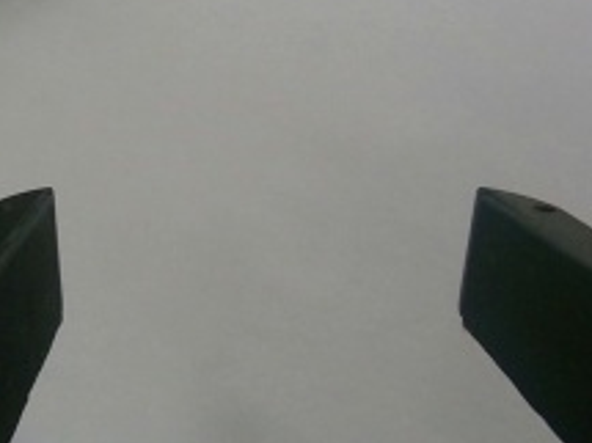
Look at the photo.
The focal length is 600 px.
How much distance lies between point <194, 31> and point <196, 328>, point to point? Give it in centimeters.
16.6
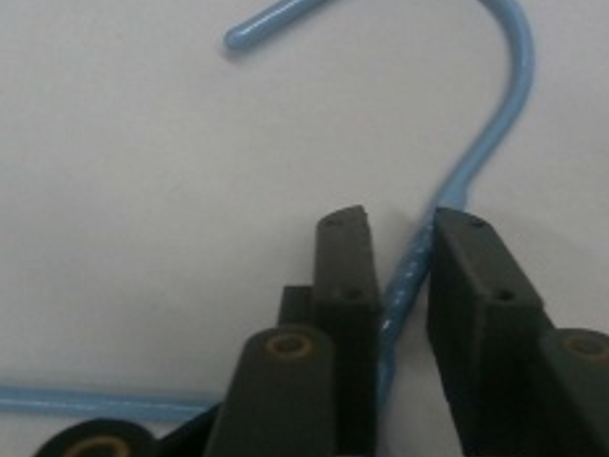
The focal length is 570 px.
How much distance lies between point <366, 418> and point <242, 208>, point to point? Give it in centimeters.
5.6
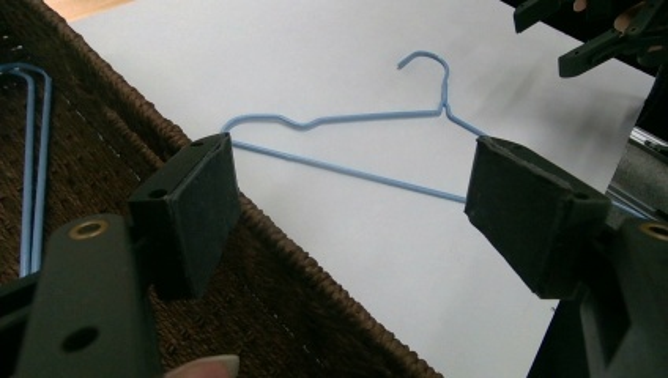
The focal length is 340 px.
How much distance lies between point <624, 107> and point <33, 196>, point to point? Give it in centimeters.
58.7
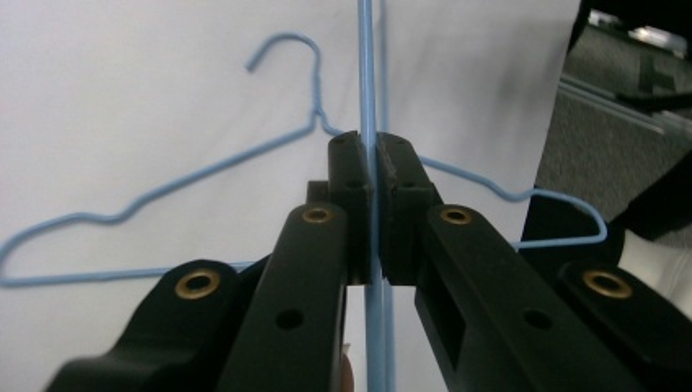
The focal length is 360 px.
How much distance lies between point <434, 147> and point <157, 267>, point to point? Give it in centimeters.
21.1
